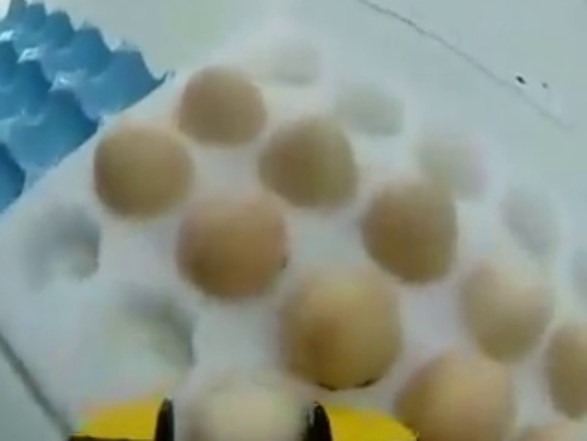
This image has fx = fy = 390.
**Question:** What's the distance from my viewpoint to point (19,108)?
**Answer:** 7.4 inches

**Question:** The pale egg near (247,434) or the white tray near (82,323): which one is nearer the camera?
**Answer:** the pale egg

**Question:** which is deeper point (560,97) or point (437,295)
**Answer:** point (560,97)

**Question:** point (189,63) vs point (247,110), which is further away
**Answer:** point (189,63)

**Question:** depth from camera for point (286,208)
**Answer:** 6.2 inches

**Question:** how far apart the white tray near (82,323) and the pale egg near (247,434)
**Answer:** 2.9 inches

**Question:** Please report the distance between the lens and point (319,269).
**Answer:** 5.6 inches

